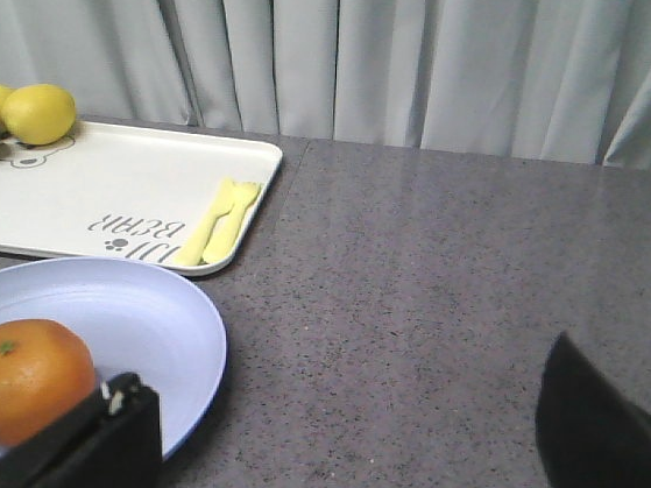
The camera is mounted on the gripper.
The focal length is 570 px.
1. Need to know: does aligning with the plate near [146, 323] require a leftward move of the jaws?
Yes.
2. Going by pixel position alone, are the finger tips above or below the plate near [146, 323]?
Below.
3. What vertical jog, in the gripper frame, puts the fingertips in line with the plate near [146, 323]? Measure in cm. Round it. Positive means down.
13
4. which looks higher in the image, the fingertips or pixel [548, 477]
The fingertips.
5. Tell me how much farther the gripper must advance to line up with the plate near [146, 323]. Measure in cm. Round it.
28
